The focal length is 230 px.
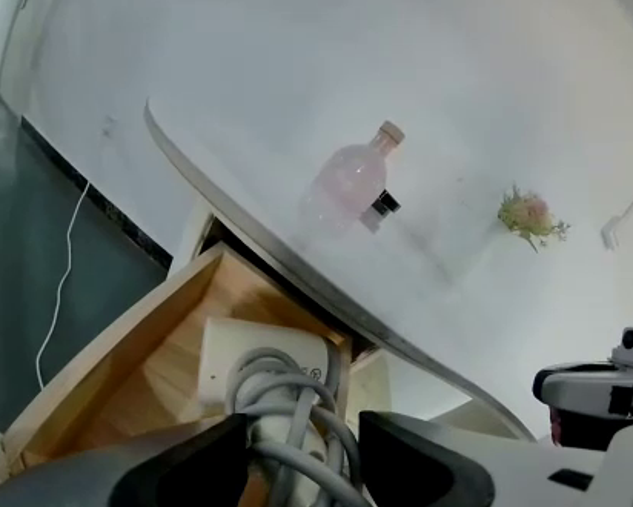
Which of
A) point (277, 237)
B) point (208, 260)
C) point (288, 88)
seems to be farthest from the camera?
point (288, 88)

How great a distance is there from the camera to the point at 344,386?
230 mm

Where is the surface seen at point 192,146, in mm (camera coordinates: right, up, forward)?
(-65, 60, 115)

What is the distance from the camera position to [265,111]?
66.1cm

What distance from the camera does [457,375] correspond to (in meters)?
0.129

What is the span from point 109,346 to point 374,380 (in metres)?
0.667

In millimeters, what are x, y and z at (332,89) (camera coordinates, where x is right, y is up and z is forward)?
(50, 459, 611)

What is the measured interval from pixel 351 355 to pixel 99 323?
0.871m

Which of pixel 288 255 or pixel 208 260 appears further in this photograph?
pixel 208 260

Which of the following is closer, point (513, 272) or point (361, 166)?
point (361, 166)

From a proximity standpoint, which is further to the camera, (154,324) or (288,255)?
(154,324)

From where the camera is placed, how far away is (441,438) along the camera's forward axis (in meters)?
0.051

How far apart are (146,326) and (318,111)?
68.0 centimetres

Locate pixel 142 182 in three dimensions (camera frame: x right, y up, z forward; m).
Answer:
(-0.706, 0.327, 0.824)

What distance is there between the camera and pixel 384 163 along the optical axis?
281mm

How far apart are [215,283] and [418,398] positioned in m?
0.674

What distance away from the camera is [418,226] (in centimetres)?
66.9

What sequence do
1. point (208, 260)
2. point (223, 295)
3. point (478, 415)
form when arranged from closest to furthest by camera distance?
point (208, 260), point (223, 295), point (478, 415)

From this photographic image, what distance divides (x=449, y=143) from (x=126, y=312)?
2.491 feet

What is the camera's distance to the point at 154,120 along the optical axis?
11.3 cm

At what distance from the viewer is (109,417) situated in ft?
0.430

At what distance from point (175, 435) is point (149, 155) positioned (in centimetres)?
104.7

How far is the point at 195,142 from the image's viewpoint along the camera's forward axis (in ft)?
0.405
